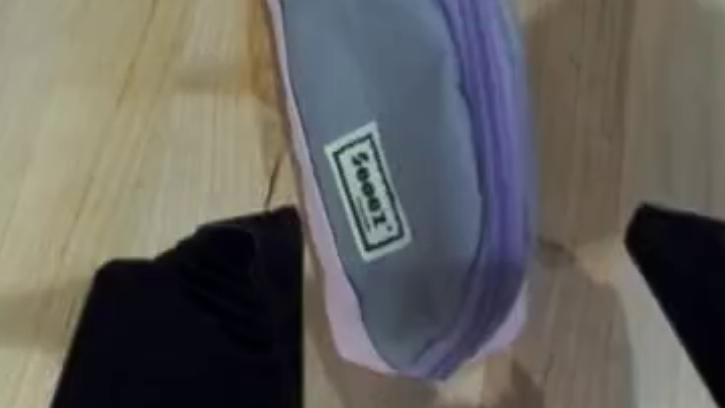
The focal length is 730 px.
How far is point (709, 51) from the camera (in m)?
0.314
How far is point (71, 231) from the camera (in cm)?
27.3
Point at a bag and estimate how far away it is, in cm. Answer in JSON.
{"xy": [396, 35], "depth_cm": 21.1}
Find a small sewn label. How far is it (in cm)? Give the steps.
Location: (360, 168)
Endpoints: (349, 134), (387, 253)
Span in the image = sqrt((387 - 349)**2 + (253 - 134)**2) = 125 px
Physical span ~ 3.9 cm
Depth = focal length * physical span / span in the image = 730 * 3.9 / 125 = 22.8 cm
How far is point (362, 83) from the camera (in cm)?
22.5
